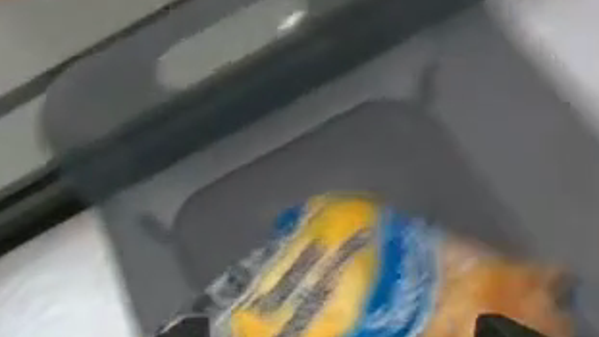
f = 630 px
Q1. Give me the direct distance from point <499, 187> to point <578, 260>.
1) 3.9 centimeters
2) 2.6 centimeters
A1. 1

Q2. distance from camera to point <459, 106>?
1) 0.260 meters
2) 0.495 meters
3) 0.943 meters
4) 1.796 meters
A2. 1

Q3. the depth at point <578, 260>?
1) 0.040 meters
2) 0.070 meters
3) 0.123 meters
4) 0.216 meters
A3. 4

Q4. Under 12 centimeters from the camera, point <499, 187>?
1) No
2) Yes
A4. 1

